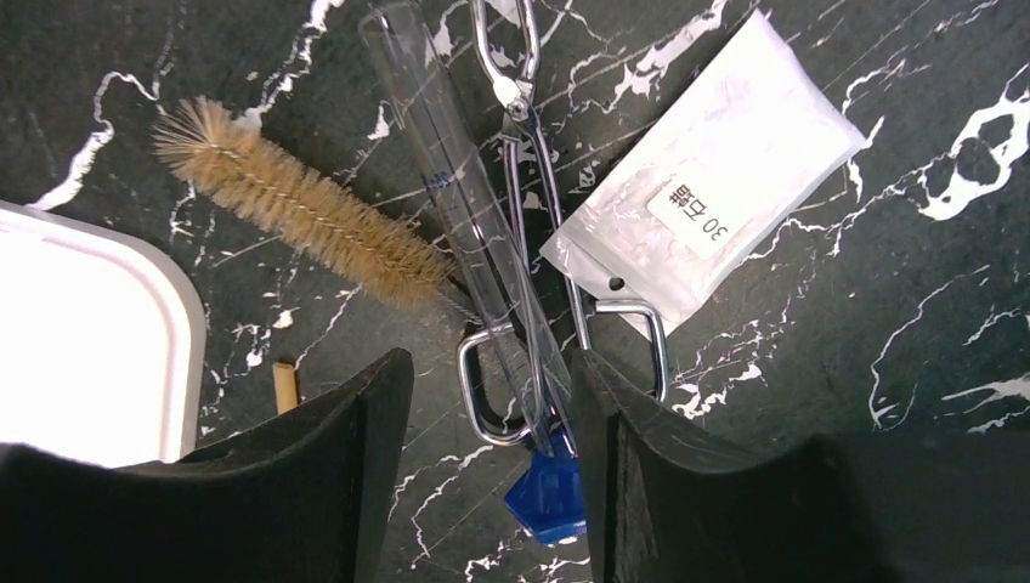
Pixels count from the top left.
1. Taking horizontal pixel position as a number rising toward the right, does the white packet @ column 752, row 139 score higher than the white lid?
yes
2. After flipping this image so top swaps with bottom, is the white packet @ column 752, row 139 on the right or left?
right
